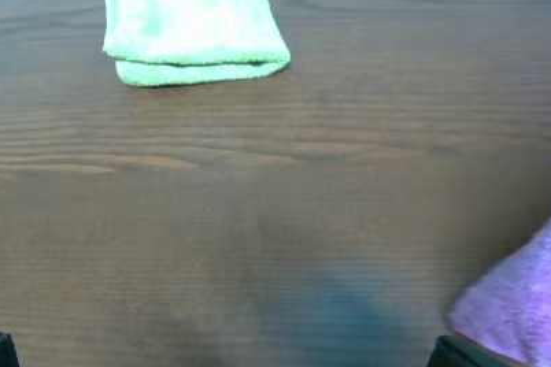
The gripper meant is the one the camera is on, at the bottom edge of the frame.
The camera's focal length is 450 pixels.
depth at the green cloth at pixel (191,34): 0.376 meters.
the green cloth left-right relation to gripper: Left.
